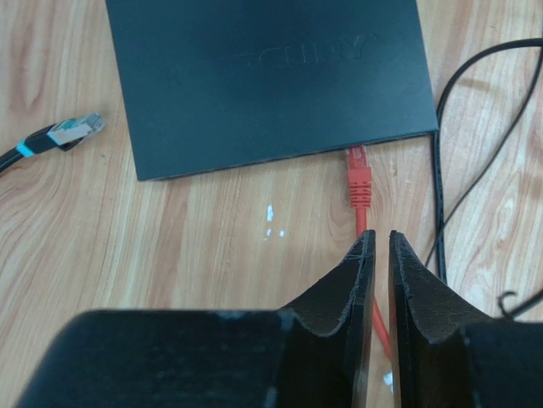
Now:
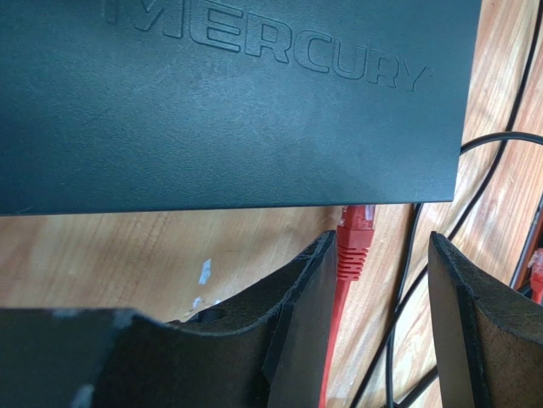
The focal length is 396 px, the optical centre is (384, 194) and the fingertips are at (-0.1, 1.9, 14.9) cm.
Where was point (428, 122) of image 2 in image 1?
[381, 74]
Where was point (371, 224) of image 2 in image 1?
[365, 162]
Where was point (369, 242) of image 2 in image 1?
[370, 177]
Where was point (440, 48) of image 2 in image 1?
[378, 17]
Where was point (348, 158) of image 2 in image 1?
[318, 117]
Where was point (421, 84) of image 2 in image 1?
[366, 49]
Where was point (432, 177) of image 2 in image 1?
[405, 113]
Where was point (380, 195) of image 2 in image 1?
[354, 137]
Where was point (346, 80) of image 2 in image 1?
[301, 67]
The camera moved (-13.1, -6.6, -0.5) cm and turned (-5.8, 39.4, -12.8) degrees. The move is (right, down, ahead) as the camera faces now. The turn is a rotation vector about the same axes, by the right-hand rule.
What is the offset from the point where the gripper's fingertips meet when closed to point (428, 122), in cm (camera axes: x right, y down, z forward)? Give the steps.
In image 1: (381, 74)
Lens distortion: small
Corrected for the turn = (381, 74) rotated by (5.8, -39.4, 12.8) degrees = (96, -47)
Shift in x = 96 - 428 = -332 px
Pixels from centre = 96 - 384 = -288 px
Depth = (focal length × move right - pixels from centre × move ahead) / shift = (396 × (-13.1) - (-288) × (-0.5)) / (-332) = (-5187.6 - 144) / (-332) = -5331.6 / (-332) = 16.1 cm
Right of the camera = (x - centre x) × depth / focal length = (428 - 384) × 16.1 / 396 = 1.8 cm
Down from the camera = (y - centre y) × depth / focal length = (122 - 194) × 16.1 / 396 = -2.9 cm
From the fingertips = (right, down, depth) - fingertips = (1.8, -2.9, 16.1) - (-0.1, 1.9, 14.9) = (1.9, -4.8, 1.2) cm
Between the fingers? no
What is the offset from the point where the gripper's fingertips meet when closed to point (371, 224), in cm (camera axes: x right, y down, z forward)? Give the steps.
In image 1: (365, 162)
Lens distortion: small
Corrected for the turn = (365, 162) rotated by (5.8, -39.4, 12.8) degrees = (43, 58)
Shift in x = 43 - 371 = -328 px
Pixels from centre = 43 - 384 = -341 px
Depth = (focal length × move right - pixels from centre × move ahead) / shift = (396 × (-13.1) - (-341) × (-0.5)) / (-328) = (-5187.6 - 170.5) / (-328) = -5358.1 / (-328) = 16.3 cm
Right of the camera = (x - centre x) × depth / focal length = (371 - 384) × 16.3 / 396 = -0.5 cm
Down from the camera = (y - centre y) × depth / focal length = (224 - 194) × 16.3 / 396 = 1.2 cm
From the fingertips = (right, down, depth) - fingertips = (-0.5, 1.2, 16.3) - (-0.1, 1.9, 14.9) = (-0.4, -0.7, 1.4) cm
Between the fingers? maybe
